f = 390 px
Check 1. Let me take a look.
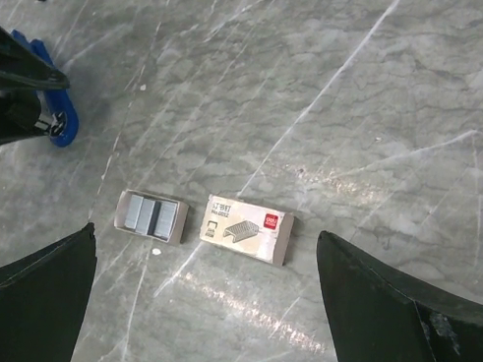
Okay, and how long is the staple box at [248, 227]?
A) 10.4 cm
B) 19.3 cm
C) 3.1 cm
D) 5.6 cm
D
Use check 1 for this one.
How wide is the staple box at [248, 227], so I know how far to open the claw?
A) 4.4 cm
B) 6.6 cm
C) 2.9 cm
C
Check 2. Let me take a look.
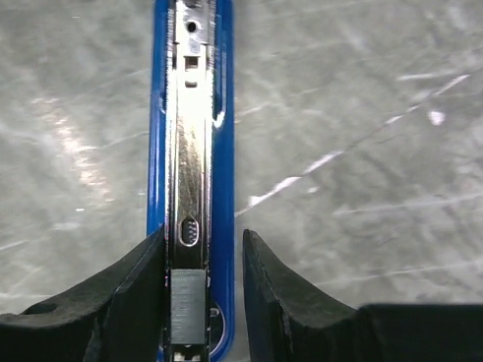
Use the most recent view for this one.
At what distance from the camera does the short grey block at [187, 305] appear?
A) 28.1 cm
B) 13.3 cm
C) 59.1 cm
B
